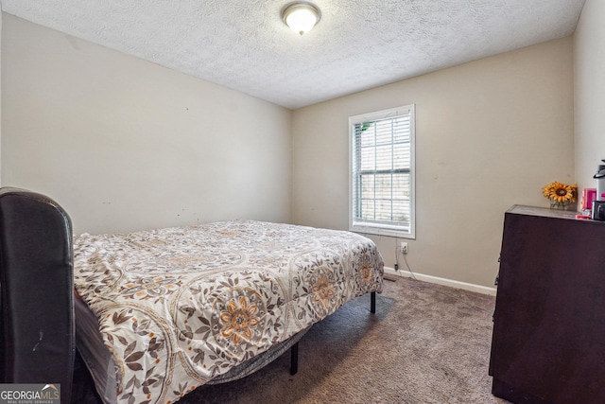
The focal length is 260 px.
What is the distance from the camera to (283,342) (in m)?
1.45

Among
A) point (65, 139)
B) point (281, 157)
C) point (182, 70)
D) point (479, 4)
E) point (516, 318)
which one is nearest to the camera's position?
point (516, 318)

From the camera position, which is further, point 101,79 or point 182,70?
point 182,70

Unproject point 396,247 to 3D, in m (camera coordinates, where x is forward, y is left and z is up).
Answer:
(3.28, -1.19, -0.57)

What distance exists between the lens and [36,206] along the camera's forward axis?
704 mm

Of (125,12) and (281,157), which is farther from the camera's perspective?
(281,157)

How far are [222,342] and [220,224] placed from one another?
2001 millimetres

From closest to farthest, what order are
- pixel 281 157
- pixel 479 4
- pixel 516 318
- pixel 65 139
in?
pixel 516 318 < pixel 479 4 < pixel 65 139 < pixel 281 157

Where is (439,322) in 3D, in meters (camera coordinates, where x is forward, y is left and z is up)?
(2.13, -1.12, -0.98)

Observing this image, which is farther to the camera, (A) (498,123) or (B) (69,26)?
(A) (498,123)

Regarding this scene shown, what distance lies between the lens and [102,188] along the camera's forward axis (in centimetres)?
245

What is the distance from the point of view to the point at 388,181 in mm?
3387

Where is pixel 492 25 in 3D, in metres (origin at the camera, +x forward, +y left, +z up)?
(2.11, -1.54, 1.43)

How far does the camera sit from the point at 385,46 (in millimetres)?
2428

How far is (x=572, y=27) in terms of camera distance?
2145 millimetres

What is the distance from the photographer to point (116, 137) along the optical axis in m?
2.54

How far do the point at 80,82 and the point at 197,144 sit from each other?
1.14m

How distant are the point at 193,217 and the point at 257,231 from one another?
1050 millimetres

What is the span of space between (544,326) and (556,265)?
0.99 ft

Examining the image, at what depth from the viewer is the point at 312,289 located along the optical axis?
5.18ft

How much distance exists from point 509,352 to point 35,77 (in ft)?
12.4

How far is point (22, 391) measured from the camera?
29.6 inches

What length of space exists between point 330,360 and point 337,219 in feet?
7.69
